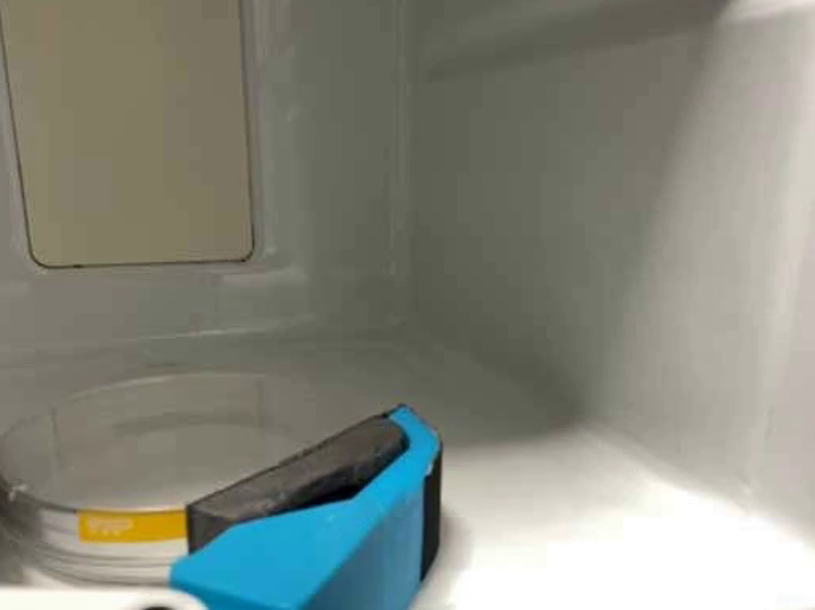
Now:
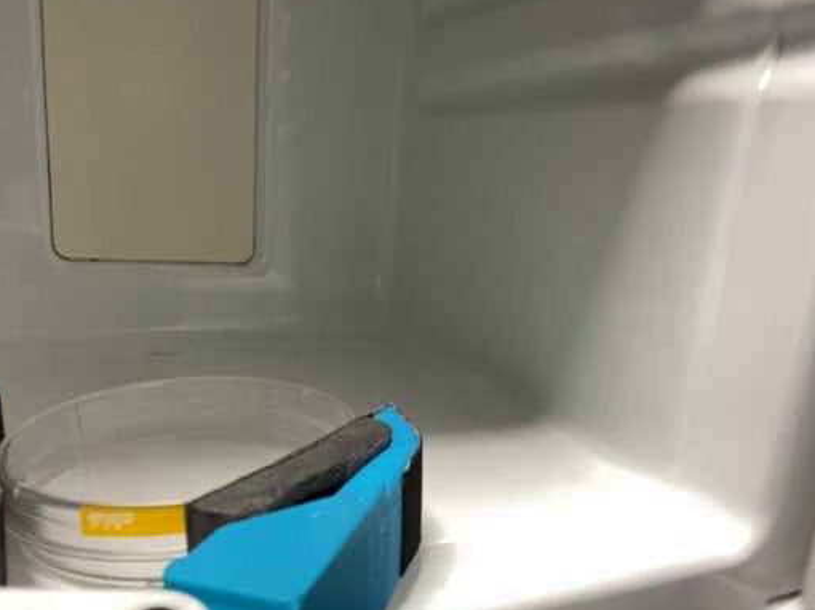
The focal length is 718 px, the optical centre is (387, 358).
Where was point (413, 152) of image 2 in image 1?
[423, 124]
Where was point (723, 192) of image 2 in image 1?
[799, 131]
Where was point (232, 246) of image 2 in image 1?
[228, 242]
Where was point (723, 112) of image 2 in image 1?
[794, 26]
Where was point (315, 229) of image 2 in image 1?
[319, 218]
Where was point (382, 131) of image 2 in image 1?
[388, 103]
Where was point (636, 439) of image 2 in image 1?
[697, 451]
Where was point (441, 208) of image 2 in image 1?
[457, 185]
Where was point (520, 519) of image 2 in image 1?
[551, 564]
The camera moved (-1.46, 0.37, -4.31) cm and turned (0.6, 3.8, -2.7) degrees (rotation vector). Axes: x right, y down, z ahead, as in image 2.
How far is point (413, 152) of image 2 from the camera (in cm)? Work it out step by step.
Match in image 1: (423, 124)
Lens distortion: small
With the camera's turn undone = (423, 124) rotated by (-0.6, -3.8, 2.7) degrees = (386, 133)
Parallax in x = 386 - 413 = -27 px
Pixels from centre = 386 - 387 = -1 px
Depth = (focal length * move right - pixels from centre * move ahead) / parallax = (718 * (-1.46) - (-1) * (-4.31)) / (-27) = (-1048.28 - 4.31) / (-27) = -1052.59 / (-27) = 39.0 cm
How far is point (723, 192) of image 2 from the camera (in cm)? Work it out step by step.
Match in image 1: (799, 131)
Lens distortion: small
With the camera's turn undone = (799, 131) rotated by (-0.6, -3.8, 2.7) degrees = (746, 165)
Parallax in y = 165 - 192 = -27 px
Pixels from centre = 165 - 358 = -193 px
Depth = (focal length * move down - pixels from centre * move ahead) / parallax = (718 * 0.37 - (-193) * (-4.31)) / (-27) = (265.66 - 831.83) / (-27) = -566.17 / (-27) = 21.0 cm
